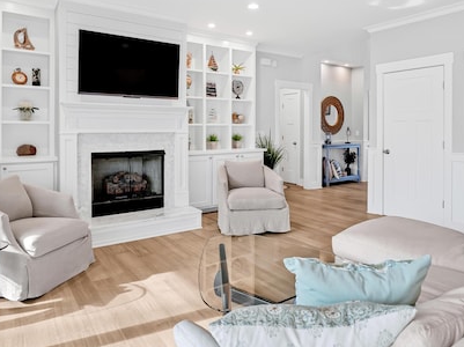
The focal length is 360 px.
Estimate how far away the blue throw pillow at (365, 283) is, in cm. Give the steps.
Opposite edges: (284, 266), (431, 264)
True span: about 39.8 cm
Span in the image = sqrt((431 - 284)^2 + (266 - 264)^2) = 147 px
Distance from the camera = focal length * true span / span in the image = 360 * 39.8 / 147 = 97.5 cm
